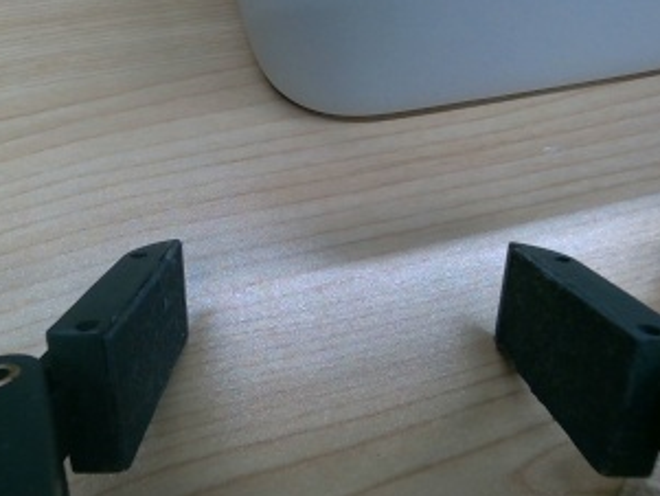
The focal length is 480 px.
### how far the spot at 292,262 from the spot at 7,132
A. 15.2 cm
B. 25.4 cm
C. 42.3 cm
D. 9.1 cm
D.

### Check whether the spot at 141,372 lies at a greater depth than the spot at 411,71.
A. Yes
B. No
B.

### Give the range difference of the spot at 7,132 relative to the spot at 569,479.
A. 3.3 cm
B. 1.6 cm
A.

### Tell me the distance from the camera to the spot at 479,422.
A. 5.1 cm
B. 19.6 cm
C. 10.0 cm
C.

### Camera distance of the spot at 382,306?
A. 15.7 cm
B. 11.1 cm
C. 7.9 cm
B.

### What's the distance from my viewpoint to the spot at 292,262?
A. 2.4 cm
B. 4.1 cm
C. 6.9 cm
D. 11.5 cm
D.

